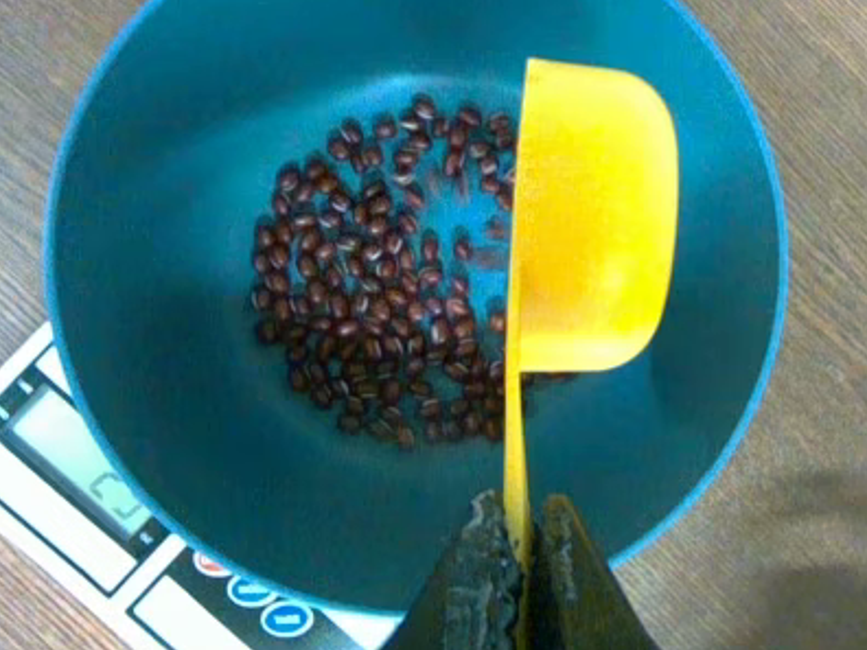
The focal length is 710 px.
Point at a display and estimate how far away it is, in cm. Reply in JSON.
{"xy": [49, 425], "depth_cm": 22.0}
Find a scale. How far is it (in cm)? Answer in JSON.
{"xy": [16, 454], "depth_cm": 21.8}
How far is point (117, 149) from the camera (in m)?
0.162
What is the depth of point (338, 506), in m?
0.189
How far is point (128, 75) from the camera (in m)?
0.159
